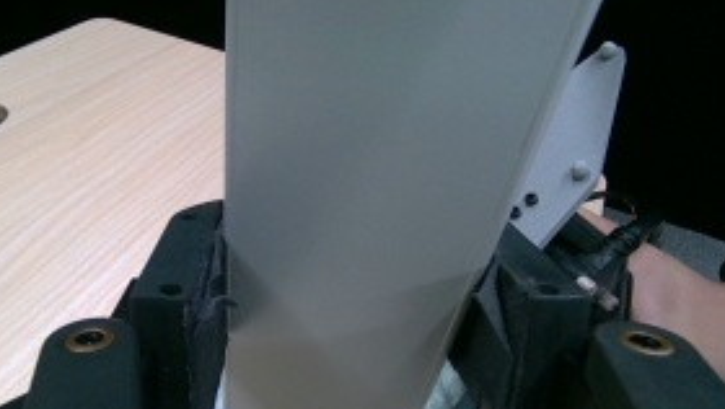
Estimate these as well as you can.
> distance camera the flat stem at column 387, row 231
8.4cm.
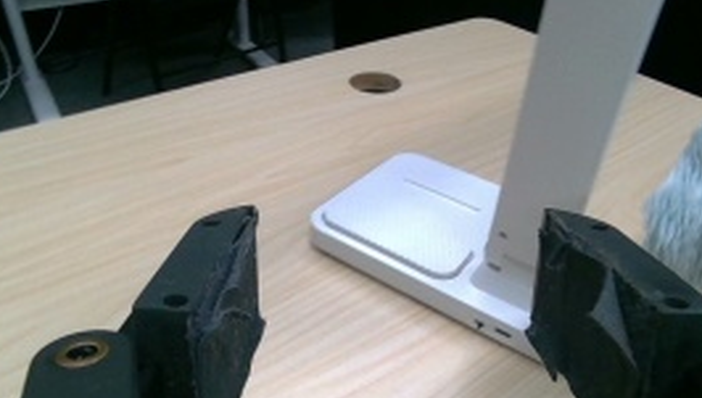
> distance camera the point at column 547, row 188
25.1cm.
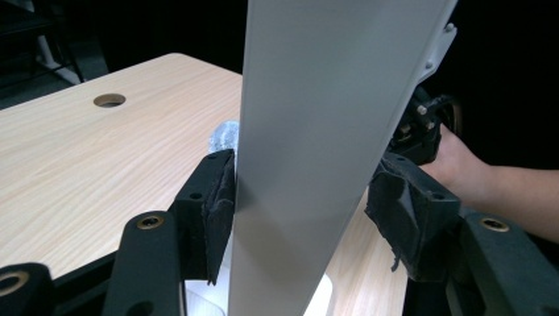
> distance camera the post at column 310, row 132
7.8cm.
